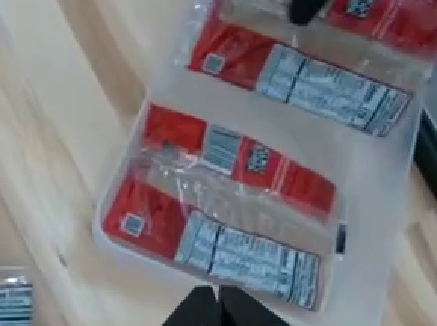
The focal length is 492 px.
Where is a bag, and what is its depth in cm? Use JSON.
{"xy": [227, 214], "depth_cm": 35.4}
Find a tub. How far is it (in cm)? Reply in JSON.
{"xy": [363, 290], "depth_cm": 37.8}
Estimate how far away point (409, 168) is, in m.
0.424
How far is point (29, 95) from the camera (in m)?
0.346
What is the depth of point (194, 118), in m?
0.373
